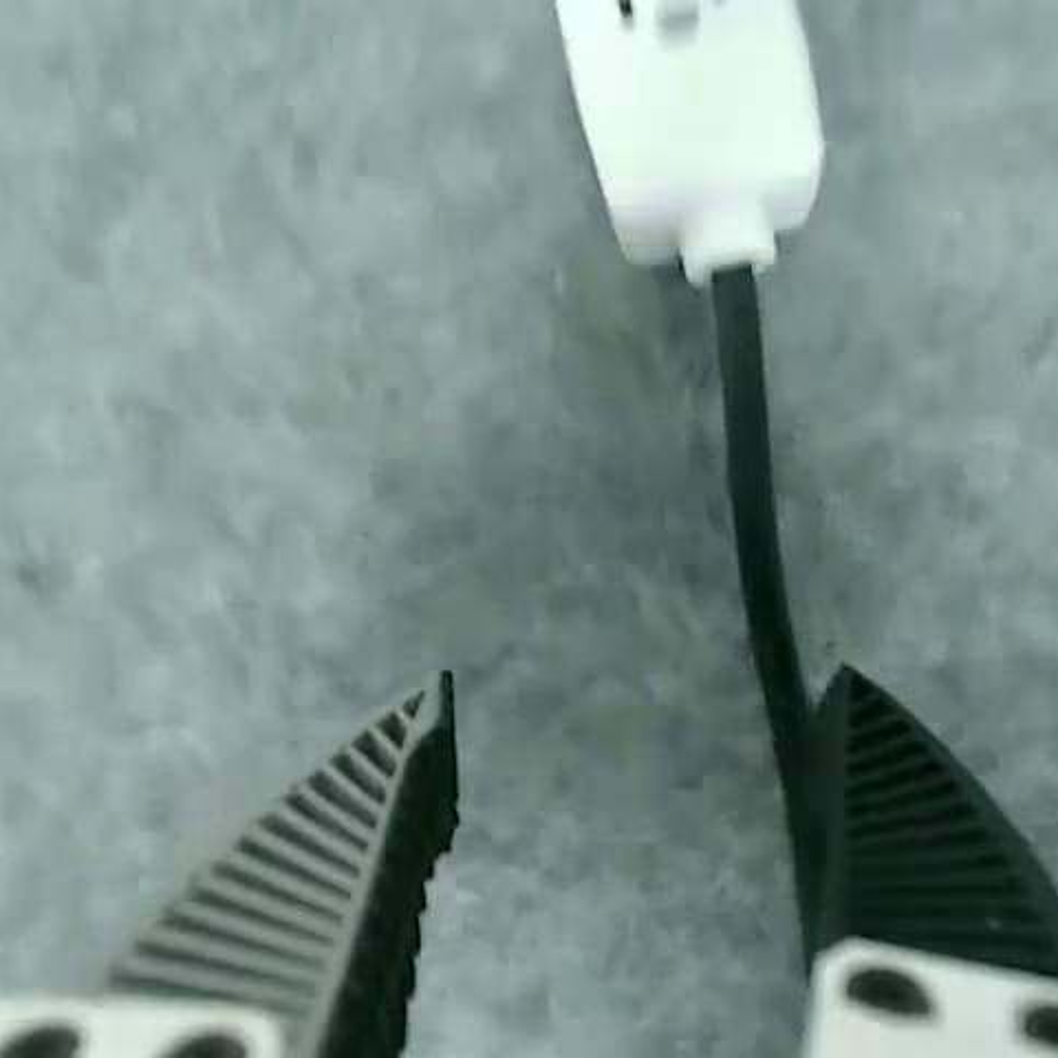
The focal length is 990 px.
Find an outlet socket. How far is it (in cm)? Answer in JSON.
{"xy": [695, 133], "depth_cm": 12.7}
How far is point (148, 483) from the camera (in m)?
0.163
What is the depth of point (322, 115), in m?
0.167
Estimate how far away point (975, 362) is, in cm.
14.2
